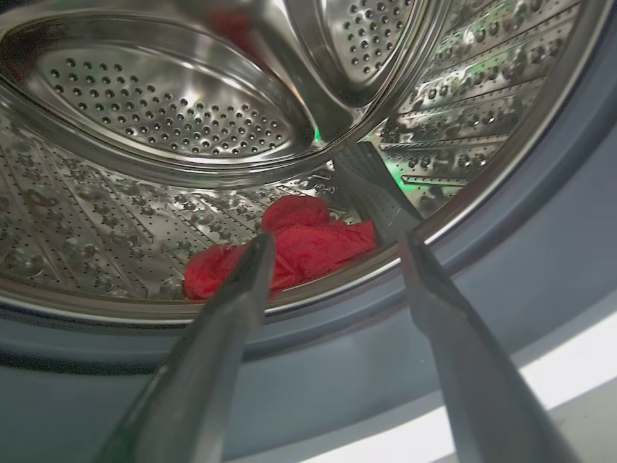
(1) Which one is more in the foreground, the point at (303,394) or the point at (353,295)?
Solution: It looks like the point at (303,394) is nearer.
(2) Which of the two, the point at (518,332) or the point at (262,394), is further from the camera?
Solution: The more distant is the point at (262,394).
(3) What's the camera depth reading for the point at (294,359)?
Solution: Somewhere near 197 mm.
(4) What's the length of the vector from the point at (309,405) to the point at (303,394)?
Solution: Looks like 7 mm.
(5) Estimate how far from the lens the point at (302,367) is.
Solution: Around 192 mm.
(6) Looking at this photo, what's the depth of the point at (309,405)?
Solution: About 174 mm from the camera.
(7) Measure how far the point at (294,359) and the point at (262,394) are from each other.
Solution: About 27 mm.
